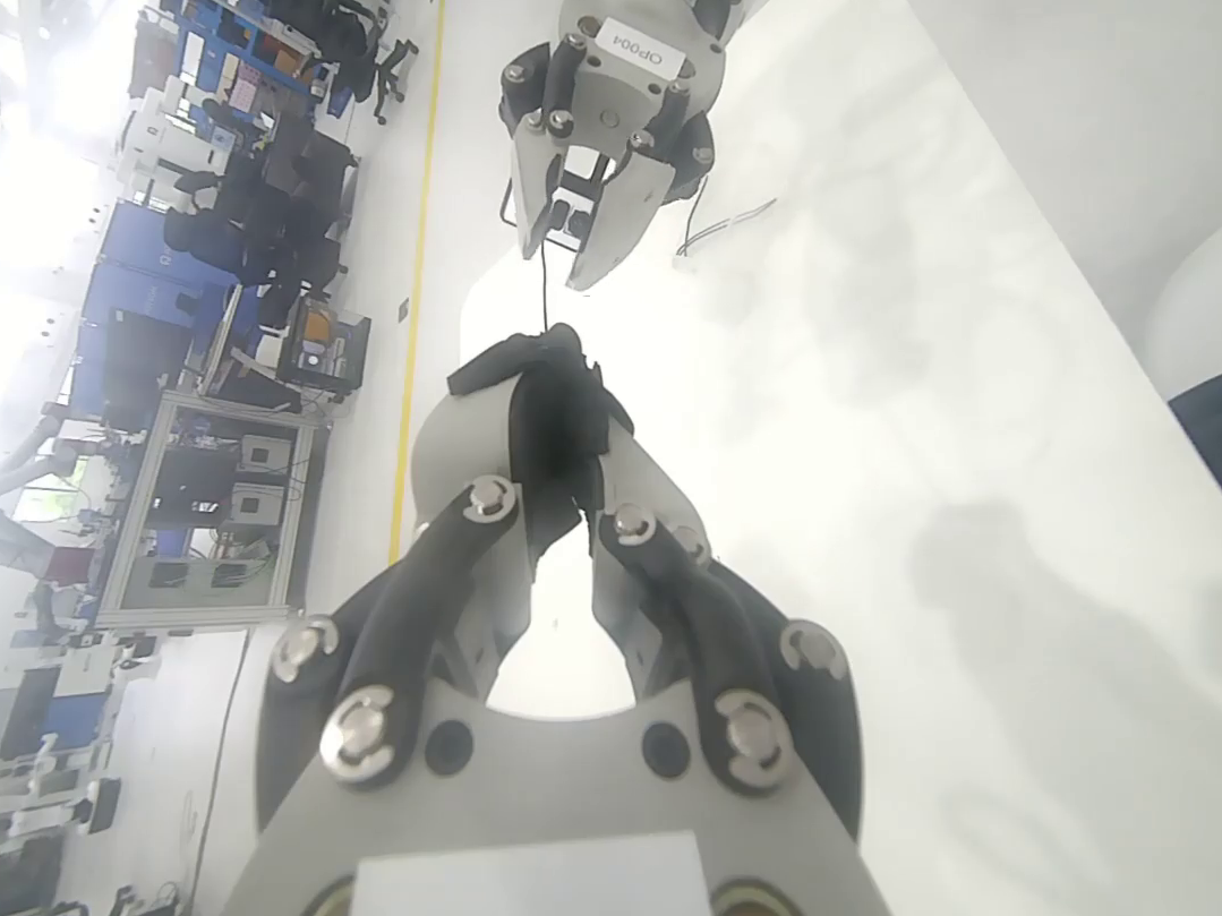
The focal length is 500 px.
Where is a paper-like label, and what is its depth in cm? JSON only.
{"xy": [640, 45], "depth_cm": 21.2}
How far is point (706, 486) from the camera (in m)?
0.377
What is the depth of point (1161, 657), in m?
0.200
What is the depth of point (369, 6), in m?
5.104
